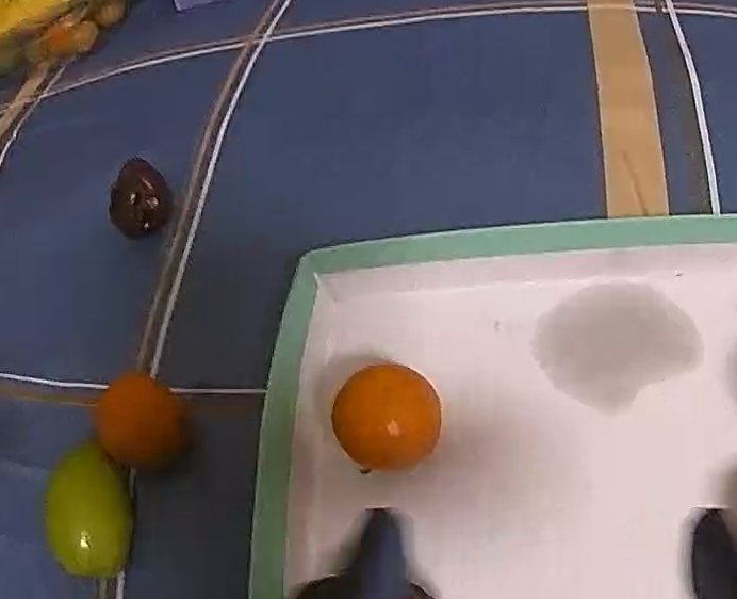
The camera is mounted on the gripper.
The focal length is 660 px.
Q: does the surface at (142, 442) sit further than 3.9 inches away from the lens
A: No
B: Yes
A: B
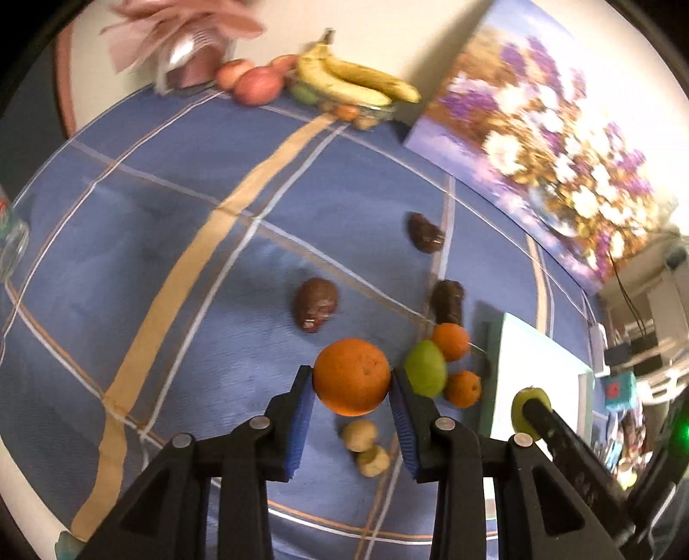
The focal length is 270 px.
Q: does the surface at (432, 159) sit further than 40 inches away from the lens
A: Yes
B: No
A: B
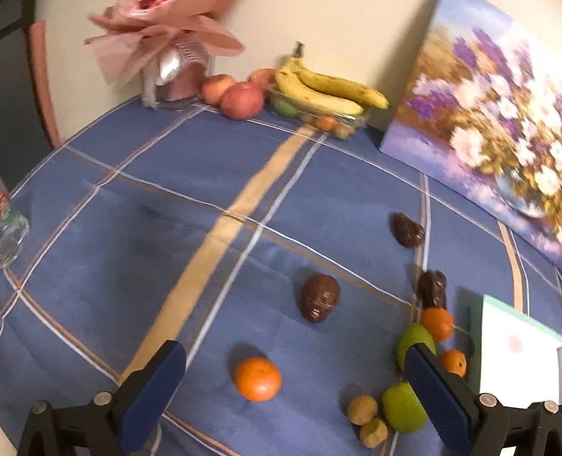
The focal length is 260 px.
Q: does the surface at (409, 196) sit further than 28 inches away from the lens
A: No
B: Yes
A: A
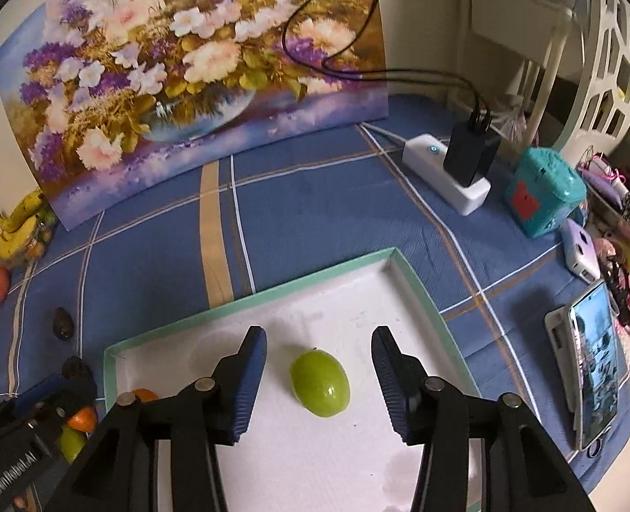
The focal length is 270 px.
Q: does the surface at (327, 156) sit further than 29 inches away from the lens
A: No
B: Yes
A: A
